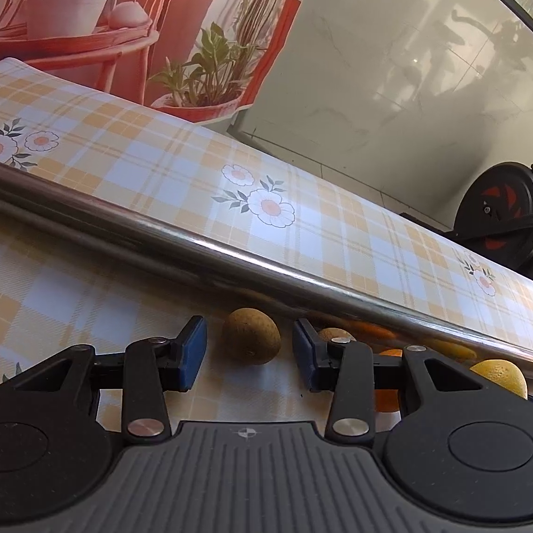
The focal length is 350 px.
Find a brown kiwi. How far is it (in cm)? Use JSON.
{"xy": [250, 332], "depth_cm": 15.7}
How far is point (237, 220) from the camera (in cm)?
23.8
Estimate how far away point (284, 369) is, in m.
0.174
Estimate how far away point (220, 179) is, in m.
0.260
